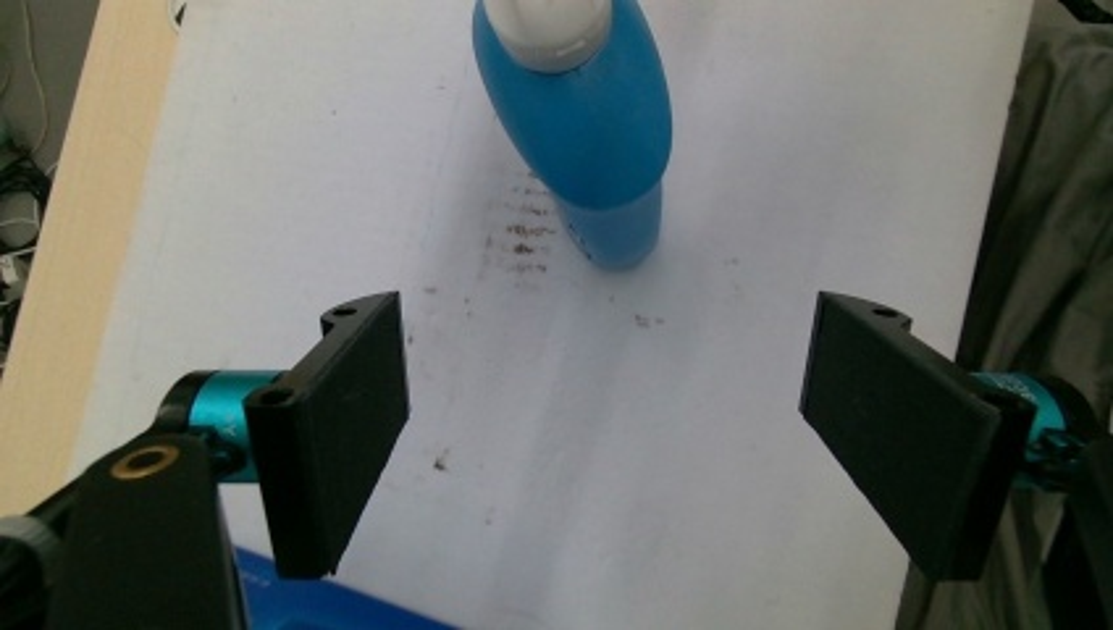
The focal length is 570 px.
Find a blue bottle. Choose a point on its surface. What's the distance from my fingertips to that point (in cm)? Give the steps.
Where the fingertips would meet: pixel (605, 352), depth ≈ 11.4 cm
Blue bottle: pixel (565, 51), depth ≈ 14.6 cm
Forward = object depth − fingertip depth = 14.6 − 11.4 = 3.2 cm
Right of the fingertips ≈ -0.7 cm
Down from the fingertips ≈ -7.5 cm
Total distance = √(forward² + right² + down²) = √(3.2² + (-0.7)² + (-7.5)²) = 8.2 cm
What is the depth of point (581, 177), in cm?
17.3
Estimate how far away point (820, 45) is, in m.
0.315
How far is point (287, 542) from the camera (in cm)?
7.5
